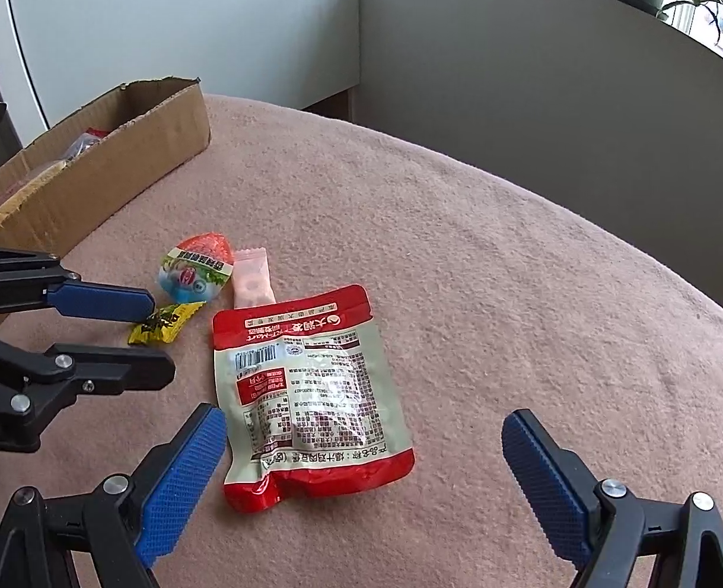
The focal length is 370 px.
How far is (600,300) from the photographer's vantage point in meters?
0.18

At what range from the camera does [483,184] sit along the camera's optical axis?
244 millimetres

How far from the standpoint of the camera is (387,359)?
16.1 cm

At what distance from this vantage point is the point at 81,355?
0.10m

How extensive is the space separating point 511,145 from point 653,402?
0.60 meters

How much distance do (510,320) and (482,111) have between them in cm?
58.6

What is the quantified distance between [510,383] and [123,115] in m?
0.45

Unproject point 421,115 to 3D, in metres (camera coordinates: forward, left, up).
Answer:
(0.695, -0.126, 0.373)

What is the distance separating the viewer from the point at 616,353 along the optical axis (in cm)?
15.8

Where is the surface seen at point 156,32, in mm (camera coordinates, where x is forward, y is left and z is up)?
(330, 266, 345)

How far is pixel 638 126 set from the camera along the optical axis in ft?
1.41

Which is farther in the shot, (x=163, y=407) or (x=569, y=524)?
(x=163, y=407)

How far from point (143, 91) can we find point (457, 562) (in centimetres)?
45.9

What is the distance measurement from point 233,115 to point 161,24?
0.22 meters

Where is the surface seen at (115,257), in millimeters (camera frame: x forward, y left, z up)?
(203, 164, 26)

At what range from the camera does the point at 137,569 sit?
4.1 centimetres

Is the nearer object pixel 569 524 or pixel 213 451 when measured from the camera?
pixel 569 524

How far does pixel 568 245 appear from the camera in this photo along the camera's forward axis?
0.681ft

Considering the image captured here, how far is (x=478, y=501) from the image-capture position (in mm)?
120

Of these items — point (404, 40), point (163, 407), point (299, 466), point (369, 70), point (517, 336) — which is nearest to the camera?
point (299, 466)

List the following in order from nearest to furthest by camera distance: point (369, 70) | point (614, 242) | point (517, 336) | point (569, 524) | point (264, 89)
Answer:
point (569, 524) < point (517, 336) < point (614, 242) < point (264, 89) < point (369, 70)

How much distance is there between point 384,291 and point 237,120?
0.26 metres

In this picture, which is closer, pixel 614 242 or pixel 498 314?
pixel 498 314
